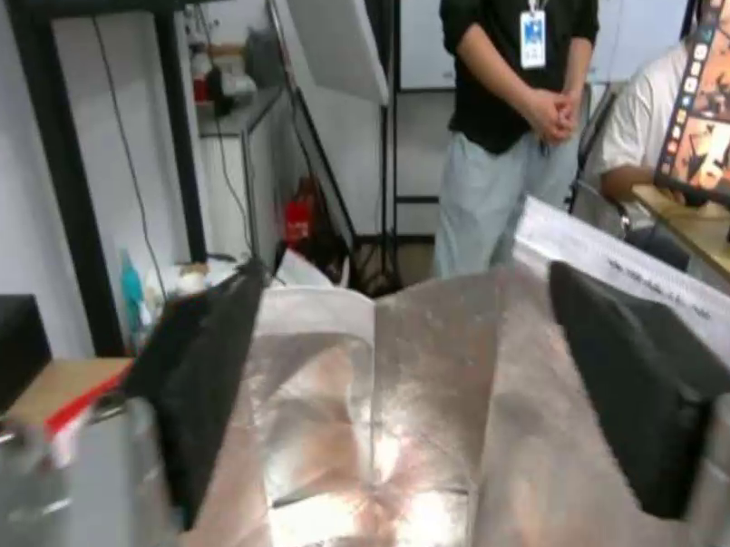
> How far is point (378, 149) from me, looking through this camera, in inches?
107.7 inches
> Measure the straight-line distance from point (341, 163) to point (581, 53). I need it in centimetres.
163.0 centimetres
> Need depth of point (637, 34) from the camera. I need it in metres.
2.538 metres
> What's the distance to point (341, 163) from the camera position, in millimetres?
2783 millimetres
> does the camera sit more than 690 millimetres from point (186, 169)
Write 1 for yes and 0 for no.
1
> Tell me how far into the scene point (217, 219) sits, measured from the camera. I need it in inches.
72.0 inches
